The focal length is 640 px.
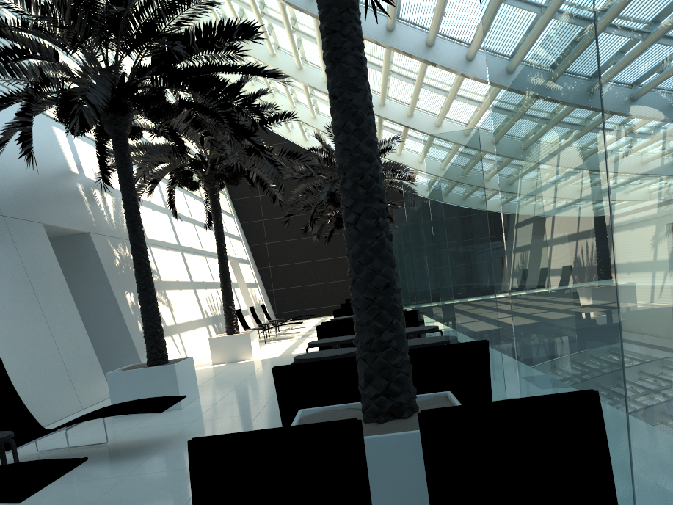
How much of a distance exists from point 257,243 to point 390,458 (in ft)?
104

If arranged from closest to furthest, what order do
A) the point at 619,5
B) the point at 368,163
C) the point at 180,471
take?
the point at 619,5 < the point at 368,163 < the point at 180,471

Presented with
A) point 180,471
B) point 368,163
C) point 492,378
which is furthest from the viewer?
point 492,378

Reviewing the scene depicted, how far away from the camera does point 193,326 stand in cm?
1819

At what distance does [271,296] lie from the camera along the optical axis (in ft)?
112

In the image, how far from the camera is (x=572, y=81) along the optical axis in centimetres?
313

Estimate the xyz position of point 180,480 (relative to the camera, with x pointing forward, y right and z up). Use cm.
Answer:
(507, -129, -187)

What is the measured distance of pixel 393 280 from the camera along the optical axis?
143 inches

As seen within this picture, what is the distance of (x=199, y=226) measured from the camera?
2430 cm

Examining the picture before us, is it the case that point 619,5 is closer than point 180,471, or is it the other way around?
point 619,5

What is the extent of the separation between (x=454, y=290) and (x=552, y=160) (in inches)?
115

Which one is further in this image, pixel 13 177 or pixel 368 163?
pixel 13 177

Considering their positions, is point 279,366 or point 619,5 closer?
point 619,5

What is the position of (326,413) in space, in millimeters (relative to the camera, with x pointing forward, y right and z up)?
(3938, -65, -1010)

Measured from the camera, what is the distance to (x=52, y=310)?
10.5 meters

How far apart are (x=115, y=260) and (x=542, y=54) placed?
41.4ft

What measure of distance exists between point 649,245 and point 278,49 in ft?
67.2

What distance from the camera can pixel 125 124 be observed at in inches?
380

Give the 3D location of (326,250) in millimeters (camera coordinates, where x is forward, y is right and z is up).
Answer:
(34152, -538, 58)

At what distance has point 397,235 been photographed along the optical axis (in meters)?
11.6

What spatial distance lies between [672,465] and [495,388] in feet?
10.8

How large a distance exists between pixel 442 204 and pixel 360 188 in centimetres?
247

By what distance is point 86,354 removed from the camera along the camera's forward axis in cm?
1102
